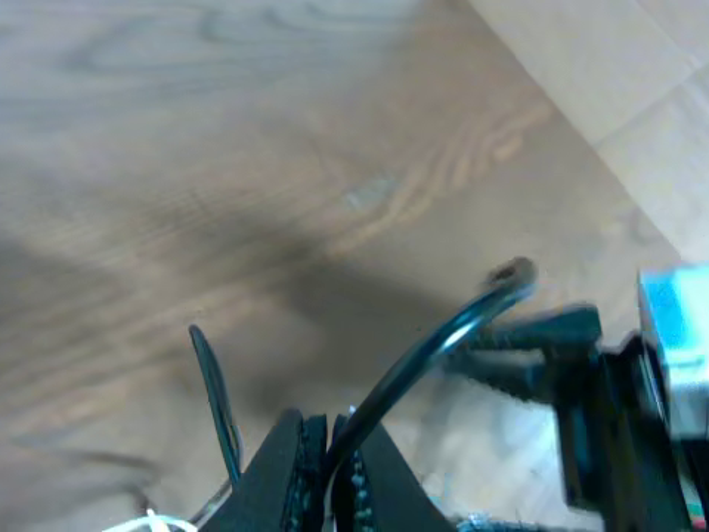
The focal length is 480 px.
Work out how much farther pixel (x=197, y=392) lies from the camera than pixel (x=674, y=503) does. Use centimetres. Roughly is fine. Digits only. 14
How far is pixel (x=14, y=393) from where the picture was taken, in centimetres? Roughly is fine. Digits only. 25
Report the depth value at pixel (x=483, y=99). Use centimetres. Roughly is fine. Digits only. 70
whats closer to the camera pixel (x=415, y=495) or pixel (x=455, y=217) pixel (x=415, y=495)
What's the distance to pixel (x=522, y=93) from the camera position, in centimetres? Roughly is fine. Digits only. 78
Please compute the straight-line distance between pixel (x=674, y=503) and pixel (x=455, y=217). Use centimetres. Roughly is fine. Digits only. 39
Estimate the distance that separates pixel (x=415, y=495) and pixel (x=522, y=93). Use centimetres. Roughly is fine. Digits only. 82
